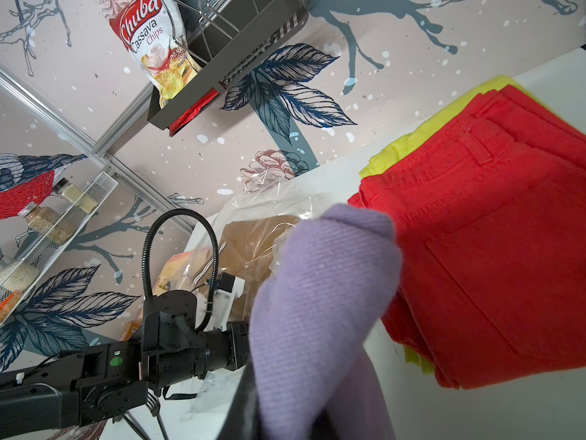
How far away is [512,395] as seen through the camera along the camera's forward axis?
28.0 centimetres

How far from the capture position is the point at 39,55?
0.611 metres

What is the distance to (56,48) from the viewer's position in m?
0.599

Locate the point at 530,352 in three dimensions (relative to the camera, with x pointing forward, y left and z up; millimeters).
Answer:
(218, -192, -100)

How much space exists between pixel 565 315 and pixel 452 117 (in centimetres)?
25.0

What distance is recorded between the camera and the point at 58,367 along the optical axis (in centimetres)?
28.4

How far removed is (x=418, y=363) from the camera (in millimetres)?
321

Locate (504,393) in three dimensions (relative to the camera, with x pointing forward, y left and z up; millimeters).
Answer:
(283, -223, -173)

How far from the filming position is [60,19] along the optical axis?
1.813 feet

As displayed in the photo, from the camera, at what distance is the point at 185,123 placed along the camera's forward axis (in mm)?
542

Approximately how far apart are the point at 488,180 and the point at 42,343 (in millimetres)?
981

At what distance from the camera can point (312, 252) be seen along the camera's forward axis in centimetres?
7.2

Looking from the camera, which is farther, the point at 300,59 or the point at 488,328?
the point at 300,59

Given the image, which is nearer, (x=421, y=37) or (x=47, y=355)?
(x=421, y=37)

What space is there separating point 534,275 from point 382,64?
51.5 cm

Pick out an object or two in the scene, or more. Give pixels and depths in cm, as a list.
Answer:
- red trousers [510, 236]: 25.5 cm
- purple trousers [320, 274]: 6.9 cm

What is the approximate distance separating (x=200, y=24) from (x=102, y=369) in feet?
1.917

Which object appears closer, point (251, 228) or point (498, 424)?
point (498, 424)
